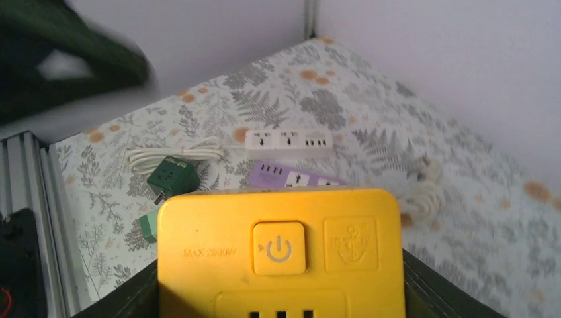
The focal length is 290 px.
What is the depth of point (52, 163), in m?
0.55
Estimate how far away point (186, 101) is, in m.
0.64
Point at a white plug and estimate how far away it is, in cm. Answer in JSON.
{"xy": [300, 142], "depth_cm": 51.5}
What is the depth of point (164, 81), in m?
0.68
